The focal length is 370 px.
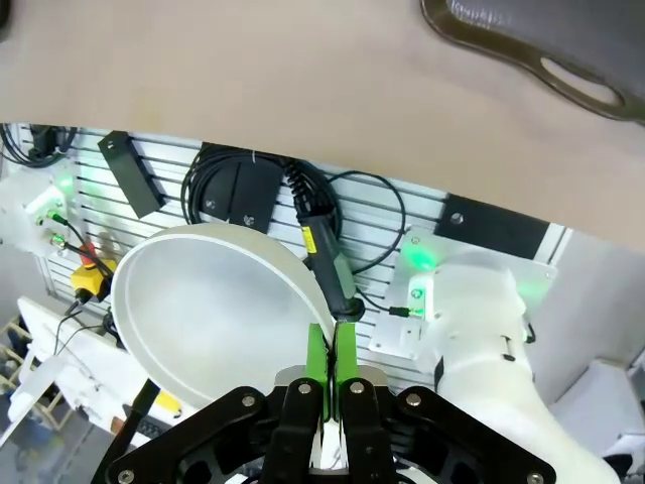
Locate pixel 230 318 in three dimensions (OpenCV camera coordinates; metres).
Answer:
(-0.051, 0.037, 0.193)

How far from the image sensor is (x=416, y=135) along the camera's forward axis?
0.285m

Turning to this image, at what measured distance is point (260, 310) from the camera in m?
0.188

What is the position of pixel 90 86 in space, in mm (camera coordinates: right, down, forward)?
(-251, -176, 308)

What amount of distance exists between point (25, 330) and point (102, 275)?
279.2cm

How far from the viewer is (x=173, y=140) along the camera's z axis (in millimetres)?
486

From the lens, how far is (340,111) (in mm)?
287

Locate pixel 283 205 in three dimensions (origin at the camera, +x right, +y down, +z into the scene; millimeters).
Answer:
(-55, -62, 503)

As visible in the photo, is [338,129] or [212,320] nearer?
[212,320]

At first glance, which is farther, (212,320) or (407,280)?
(407,280)

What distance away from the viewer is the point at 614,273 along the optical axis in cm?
120.9

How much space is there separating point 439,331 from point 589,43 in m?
0.350

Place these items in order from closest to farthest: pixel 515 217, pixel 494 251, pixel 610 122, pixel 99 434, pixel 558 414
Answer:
pixel 610 122 < pixel 515 217 < pixel 494 251 < pixel 558 414 < pixel 99 434

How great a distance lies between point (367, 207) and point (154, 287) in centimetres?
35.2

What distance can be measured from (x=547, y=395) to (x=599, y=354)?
0.389 metres

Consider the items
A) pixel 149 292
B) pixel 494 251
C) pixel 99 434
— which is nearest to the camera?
pixel 149 292

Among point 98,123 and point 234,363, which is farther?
point 98,123

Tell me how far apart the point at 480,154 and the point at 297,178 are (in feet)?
0.779

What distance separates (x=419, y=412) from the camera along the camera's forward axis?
95mm

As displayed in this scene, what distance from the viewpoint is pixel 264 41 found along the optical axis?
0.265m

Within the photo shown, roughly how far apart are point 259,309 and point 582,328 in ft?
5.804

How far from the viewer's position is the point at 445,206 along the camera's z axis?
449mm

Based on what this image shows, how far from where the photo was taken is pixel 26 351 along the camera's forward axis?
7.224 feet
